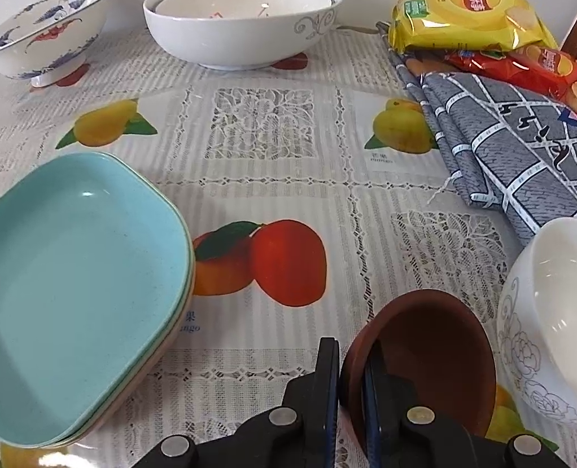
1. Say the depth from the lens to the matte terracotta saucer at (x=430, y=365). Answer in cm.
Estimated at 11.7 cm.
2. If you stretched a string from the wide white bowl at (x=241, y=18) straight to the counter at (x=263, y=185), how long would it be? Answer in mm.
About 134 mm apart.
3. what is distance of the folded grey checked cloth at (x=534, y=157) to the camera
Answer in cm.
It's about 18.0 cm away.
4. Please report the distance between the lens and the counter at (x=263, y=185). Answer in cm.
Estimated at 22.2 cm.
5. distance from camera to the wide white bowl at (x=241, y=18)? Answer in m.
I'd estimate 0.226 m.
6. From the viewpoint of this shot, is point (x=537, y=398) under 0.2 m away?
yes
